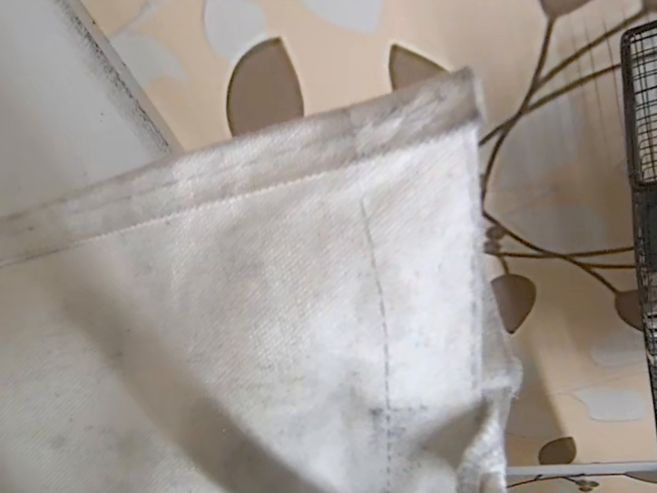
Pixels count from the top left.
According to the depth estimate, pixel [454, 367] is 144 millimeters from the camera.
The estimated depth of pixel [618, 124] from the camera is 520 millimeters.
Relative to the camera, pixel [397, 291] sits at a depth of 141 millimeters.
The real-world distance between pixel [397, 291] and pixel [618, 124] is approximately 439 millimeters.
